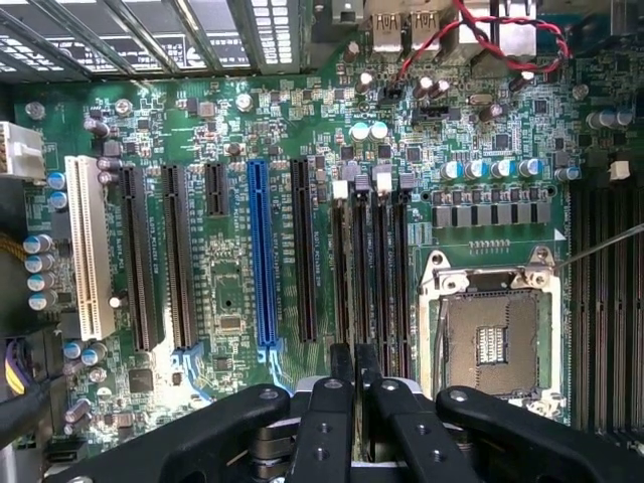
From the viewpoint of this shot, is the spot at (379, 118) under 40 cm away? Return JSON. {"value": true}
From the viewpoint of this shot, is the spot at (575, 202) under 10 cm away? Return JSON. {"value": false}
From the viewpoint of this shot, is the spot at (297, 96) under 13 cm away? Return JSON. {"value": false}
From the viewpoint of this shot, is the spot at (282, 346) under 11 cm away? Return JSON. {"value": false}
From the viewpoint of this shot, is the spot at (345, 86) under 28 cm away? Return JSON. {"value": true}
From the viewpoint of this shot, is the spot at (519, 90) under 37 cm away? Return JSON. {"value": true}
